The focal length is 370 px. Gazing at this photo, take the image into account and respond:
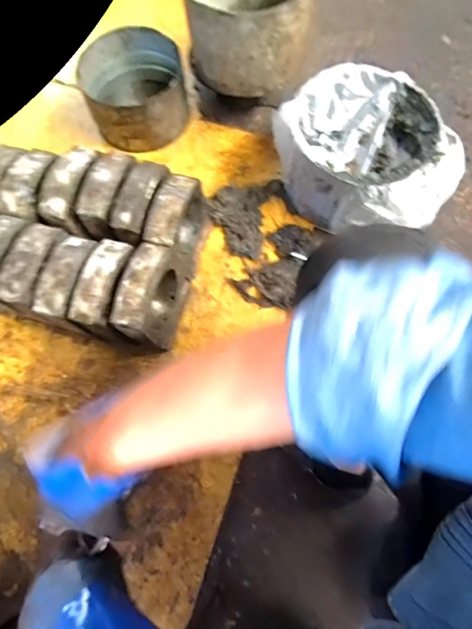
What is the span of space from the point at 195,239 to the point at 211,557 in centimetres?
63.2

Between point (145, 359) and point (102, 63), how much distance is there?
0.812 m

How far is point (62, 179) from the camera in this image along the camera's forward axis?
2.433 feet

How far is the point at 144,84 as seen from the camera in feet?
3.508

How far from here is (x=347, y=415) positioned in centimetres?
18.1

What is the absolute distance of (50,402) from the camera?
2.565ft

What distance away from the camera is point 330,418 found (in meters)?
0.187

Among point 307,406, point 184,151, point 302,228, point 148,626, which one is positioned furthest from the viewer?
point 184,151

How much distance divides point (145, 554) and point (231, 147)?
965 mm

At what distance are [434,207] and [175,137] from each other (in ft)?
2.217

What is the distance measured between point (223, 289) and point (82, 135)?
0.633 meters

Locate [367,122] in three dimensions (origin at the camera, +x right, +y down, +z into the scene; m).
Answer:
(0.295, -0.432, 0.839)

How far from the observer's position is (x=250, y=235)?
0.885 m

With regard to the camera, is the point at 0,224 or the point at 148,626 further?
the point at 0,224

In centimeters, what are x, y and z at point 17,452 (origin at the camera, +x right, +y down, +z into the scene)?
(-43.4, 27.4, 74.1)

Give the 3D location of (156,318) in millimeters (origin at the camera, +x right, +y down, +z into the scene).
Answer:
(-160, 8, 753)

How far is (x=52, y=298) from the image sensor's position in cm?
66.4

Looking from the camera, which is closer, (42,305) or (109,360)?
(42,305)

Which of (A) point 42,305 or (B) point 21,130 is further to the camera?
(B) point 21,130

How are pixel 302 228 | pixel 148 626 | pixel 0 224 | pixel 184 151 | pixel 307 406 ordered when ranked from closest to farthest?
pixel 307 406 < pixel 148 626 < pixel 0 224 < pixel 302 228 < pixel 184 151

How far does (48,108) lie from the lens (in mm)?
1096

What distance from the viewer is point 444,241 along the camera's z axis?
0.903 meters

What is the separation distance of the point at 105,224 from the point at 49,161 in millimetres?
179
